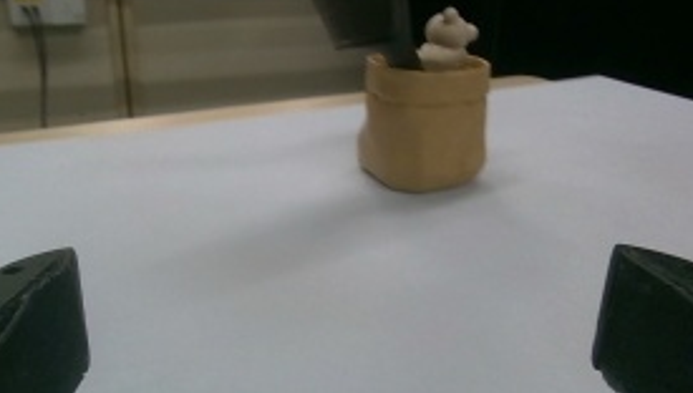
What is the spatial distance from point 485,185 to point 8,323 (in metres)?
0.349

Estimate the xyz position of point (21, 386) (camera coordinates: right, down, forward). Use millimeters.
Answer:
(-43, 25, 66)

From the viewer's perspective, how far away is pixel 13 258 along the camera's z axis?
250mm

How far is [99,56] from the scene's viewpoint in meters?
1.379

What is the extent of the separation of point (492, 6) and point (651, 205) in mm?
1166

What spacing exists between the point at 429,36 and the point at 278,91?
1.399 metres

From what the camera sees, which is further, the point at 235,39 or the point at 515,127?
the point at 235,39

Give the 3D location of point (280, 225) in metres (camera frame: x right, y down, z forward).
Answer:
(-0.038, 0.017, 0.308)

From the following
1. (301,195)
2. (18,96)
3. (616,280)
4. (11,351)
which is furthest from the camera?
(18,96)

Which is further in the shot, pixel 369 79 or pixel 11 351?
pixel 369 79

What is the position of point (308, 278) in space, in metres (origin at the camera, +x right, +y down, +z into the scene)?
(-0.019, 0.040, 0.262)

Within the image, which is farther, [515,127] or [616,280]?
[515,127]

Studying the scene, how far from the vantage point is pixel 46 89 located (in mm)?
1328

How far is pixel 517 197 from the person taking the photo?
1.213ft

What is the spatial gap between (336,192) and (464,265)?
0.335ft

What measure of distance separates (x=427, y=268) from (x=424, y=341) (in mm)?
58

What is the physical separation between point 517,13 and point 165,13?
890mm

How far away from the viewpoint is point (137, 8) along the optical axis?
139.7 cm

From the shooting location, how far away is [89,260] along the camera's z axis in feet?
0.840

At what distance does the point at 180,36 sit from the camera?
4.885 feet

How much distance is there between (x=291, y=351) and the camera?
213 mm

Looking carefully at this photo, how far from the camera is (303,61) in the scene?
5.667 ft

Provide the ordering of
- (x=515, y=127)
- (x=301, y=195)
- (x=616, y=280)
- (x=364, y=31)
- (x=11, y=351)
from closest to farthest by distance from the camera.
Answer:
(x=11, y=351) → (x=616, y=280) → (x=364, y=31) → (x=301, y=195) → (x=515, y=127)
